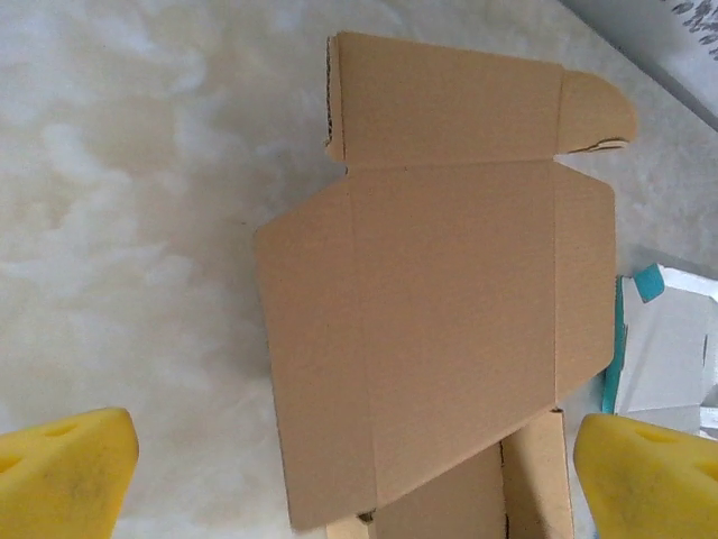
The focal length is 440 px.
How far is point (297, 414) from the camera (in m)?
0.167
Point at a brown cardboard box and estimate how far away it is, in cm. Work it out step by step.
Pixel: (438, 286)
Edges: (413, 489), (460, 50)
Span in the image = sqrt((460 - 413)^2 + (489 - 50)^2) = 442 px
Real span: about 19.9 cm
Depth = focal length * real span / span in the image = 440 * 19.9 / 442 = 19.8 cm
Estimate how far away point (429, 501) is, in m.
0.284
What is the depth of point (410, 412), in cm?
19.9
